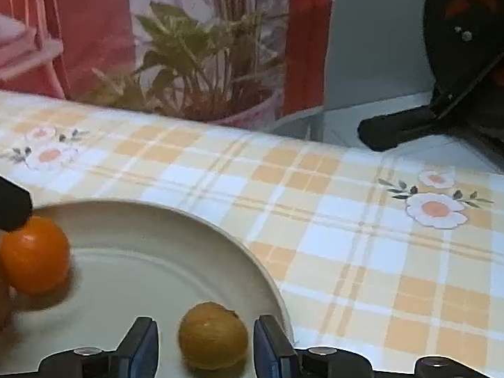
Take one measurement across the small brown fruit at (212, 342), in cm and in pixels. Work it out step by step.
True size ≈ 2.8 cm
Edges: (210, 302), (215, 371)
Size in the image = sqrt((215 - 210)^2 + (371 - 302)^2) = 69 px
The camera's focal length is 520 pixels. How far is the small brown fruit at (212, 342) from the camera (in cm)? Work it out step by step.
Depth = focal length * true size / size in the image = 520 * 2.8 / 69 = 21.1 cm
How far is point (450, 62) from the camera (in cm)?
118.9
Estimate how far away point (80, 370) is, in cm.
8.9
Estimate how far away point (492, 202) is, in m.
0.29
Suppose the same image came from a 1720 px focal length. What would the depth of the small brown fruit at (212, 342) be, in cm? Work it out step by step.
Depth = focal length * true size / size in the image = 1720 * 2.8 / 69 = 69.8 cm
